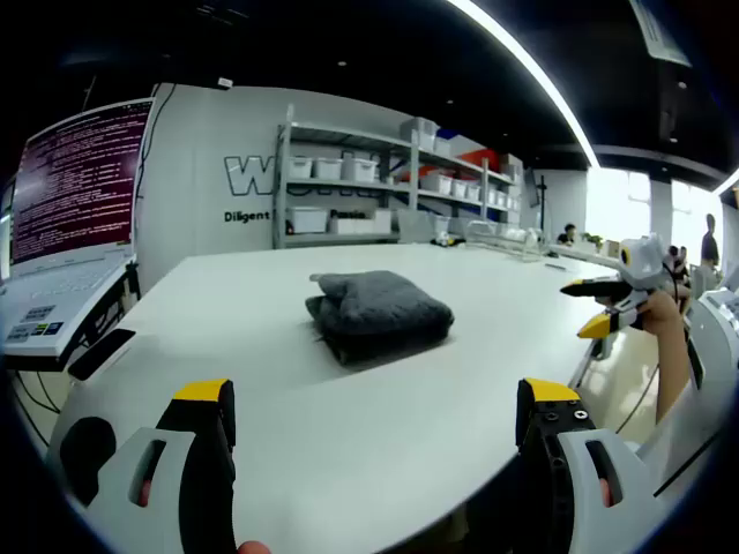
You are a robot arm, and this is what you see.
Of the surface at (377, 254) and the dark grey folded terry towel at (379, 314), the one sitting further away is the surface at (377, 254).
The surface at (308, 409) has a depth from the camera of two hundred five millimetres.
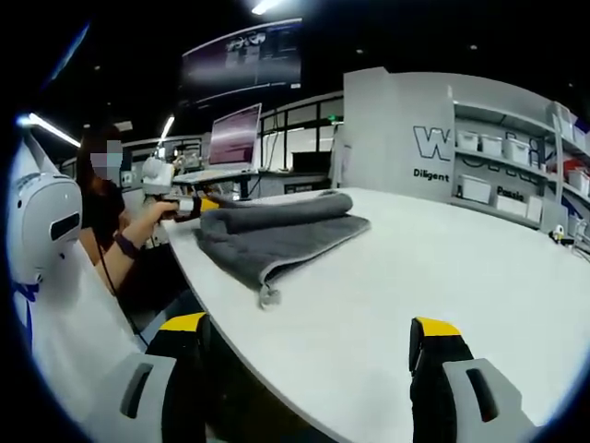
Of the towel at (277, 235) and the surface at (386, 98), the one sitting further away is the surface at (386, 98).
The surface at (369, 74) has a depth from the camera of two thousand three hundred seven millimetres.
